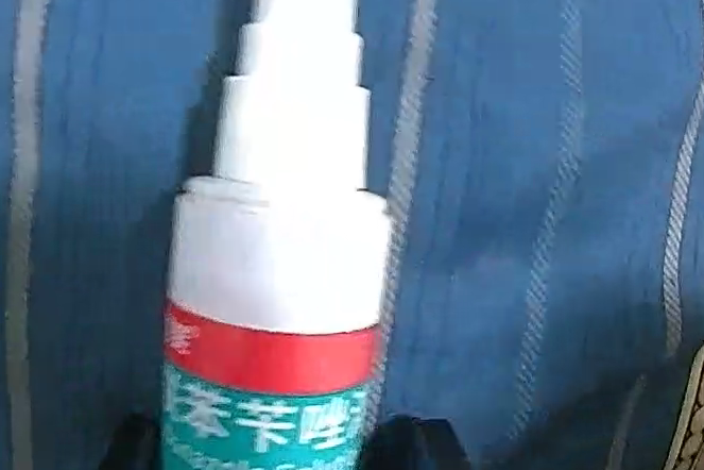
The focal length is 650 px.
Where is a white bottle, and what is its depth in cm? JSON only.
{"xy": [278, 253], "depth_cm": 8.4}
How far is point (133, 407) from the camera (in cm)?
10.2
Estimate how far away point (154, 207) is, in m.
0.09
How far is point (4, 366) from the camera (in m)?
0.10
